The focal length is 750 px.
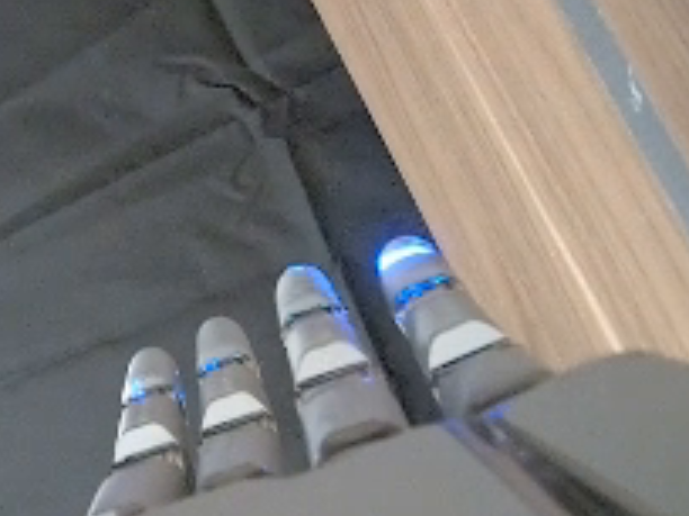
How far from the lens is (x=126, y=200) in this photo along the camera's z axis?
571mm

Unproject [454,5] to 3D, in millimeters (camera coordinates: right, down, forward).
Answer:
(40, -99, 363)

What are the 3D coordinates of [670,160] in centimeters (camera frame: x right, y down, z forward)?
(9.1, -2.7, 28.2)

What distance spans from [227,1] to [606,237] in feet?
1.139

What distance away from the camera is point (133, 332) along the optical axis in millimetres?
571

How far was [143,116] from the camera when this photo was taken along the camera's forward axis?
0.573m

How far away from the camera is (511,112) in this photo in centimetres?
36.2

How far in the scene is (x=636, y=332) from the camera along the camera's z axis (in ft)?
1.168

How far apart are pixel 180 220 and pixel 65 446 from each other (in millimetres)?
191

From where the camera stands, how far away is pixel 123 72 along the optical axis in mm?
572

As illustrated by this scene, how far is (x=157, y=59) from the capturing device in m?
0.575

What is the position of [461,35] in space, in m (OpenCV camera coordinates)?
(0.043, -0.089, 0.372)

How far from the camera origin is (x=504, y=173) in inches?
15.67

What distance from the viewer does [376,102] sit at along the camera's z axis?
527 mm
